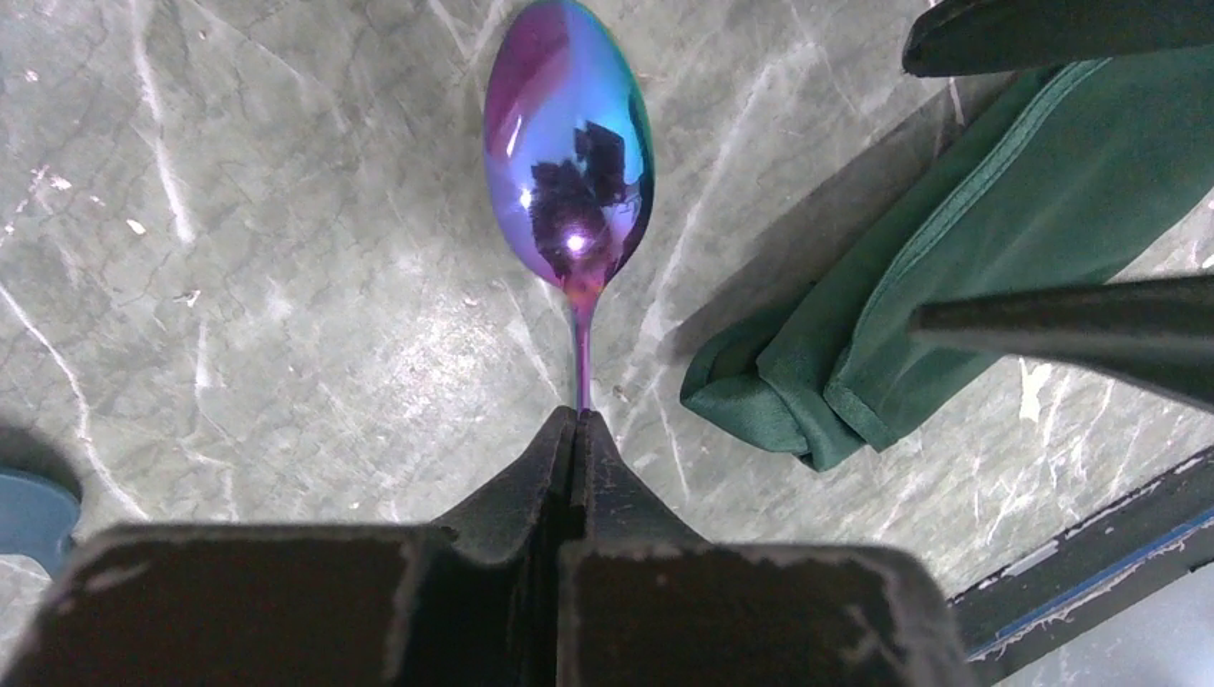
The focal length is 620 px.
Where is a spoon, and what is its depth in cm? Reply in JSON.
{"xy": [567, 122], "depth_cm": 14.1}
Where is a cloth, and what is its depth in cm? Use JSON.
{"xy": [1077, 171], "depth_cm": 18.2}
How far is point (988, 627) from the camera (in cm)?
36.1
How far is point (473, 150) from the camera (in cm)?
15.8
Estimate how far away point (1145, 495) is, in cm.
32.9
